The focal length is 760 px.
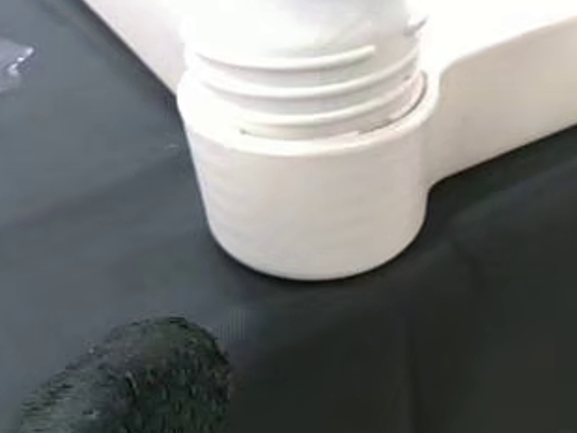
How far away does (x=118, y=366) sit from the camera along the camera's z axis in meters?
0.082

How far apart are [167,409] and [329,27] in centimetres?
9.6

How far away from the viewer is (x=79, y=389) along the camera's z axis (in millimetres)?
77

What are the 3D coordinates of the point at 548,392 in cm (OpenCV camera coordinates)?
(8.7, 5.9, 24.1)

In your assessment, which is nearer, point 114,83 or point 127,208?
point 127,208

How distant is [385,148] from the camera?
0.170m

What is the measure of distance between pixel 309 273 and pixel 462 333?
0.053 metres

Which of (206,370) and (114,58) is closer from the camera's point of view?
(206,370)

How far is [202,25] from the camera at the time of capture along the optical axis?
0.549 feet

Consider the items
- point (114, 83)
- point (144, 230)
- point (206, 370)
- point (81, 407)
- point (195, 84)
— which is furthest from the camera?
point (114, 83)

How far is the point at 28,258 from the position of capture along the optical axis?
207mm

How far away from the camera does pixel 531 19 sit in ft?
0.680

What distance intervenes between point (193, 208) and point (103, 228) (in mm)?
25

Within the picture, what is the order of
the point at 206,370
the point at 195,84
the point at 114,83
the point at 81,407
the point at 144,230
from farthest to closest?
the point at 114,83
the point at 144,230
the point at 195,84
the point at 206,370
the point at 81,407

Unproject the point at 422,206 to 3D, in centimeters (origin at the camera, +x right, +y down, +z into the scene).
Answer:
(3.6, -0.3, 20.0)

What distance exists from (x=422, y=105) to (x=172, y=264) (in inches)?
3.01

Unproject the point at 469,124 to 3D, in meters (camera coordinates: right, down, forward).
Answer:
(0.050, -0.026, 0.209)

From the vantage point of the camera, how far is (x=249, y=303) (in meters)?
0.189

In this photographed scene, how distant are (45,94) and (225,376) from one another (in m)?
0.196

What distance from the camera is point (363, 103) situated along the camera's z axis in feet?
0.540

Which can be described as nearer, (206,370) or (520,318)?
(206,370)

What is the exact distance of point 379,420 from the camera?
20.5 cm
